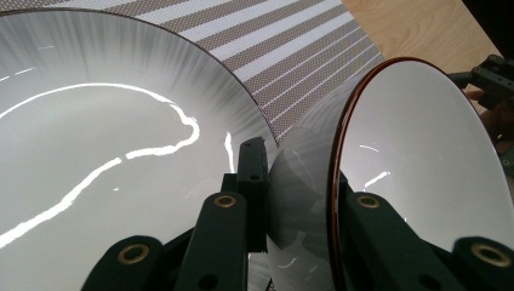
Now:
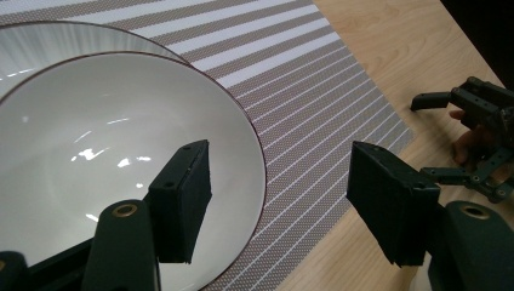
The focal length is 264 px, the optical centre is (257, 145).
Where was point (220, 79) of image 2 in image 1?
[238, 70]
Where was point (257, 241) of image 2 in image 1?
hidden
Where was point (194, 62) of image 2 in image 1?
[208, 52]
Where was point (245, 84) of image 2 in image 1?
[265, 74]
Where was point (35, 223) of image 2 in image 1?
[52, 260]
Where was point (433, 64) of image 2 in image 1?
[442, 43]
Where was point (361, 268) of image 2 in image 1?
hidden
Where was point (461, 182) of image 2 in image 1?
hidden
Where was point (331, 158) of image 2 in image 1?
hidden
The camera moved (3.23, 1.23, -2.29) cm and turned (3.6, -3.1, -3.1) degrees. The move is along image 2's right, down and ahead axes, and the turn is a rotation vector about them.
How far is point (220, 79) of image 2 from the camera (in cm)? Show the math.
Match in image 1: (238, 70)
Lens distortion: small
With the camera's turn undone = (238, 70) rotated by (-3.6, 3.1, 3.1) degrees = (256, 87)
Shift in x = 256 - 220 = 36 px
Pixels from centre = 256 - 257 = -1 px
Depth = (focal length * move right - pixels from centre * move ahead) / shift = (264 * 3.23 - (-1) * (-2.29)) / 36 = (852.72 - 2.29) / 36 = 850.43 / 36 = 23.6 cm
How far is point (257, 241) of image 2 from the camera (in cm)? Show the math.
Match in image 1: hidden, so can't triangulate
Estimated depth ≈ 19.5 cm
